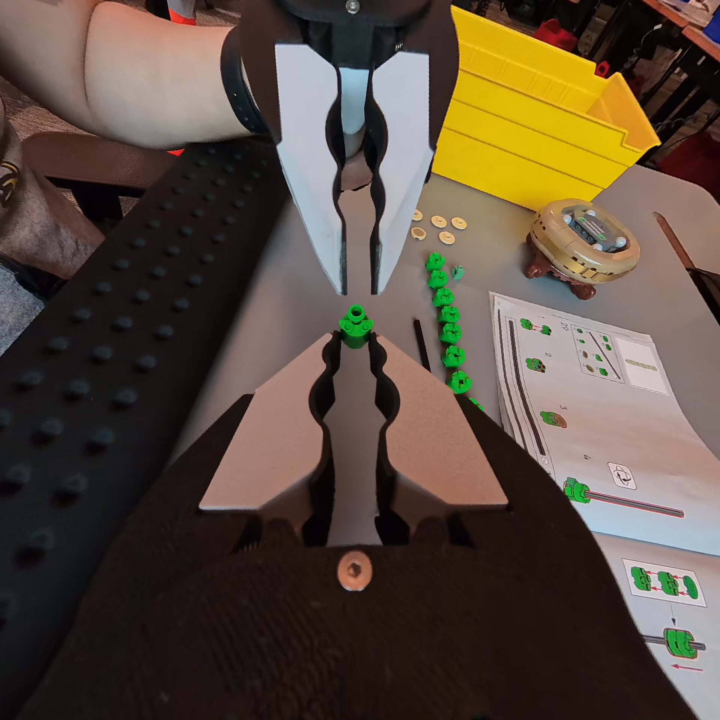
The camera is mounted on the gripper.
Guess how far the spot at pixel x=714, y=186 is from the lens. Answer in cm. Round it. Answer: 229 cm
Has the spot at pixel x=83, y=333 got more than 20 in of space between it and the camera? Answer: no
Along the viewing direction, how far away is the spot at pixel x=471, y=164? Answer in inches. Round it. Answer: 14 in
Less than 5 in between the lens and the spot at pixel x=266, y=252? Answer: no
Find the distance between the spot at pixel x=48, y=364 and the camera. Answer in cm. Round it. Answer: 16 cm
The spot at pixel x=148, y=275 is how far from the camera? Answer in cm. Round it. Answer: 20 cm
